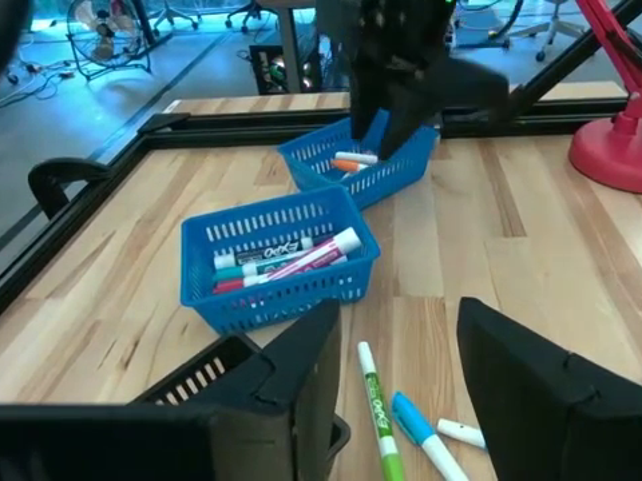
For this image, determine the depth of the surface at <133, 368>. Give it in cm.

35 cm

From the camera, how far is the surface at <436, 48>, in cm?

30 cm

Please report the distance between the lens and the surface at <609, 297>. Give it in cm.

34 cm

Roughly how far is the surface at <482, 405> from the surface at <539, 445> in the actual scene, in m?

0.02 m

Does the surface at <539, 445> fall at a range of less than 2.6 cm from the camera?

no

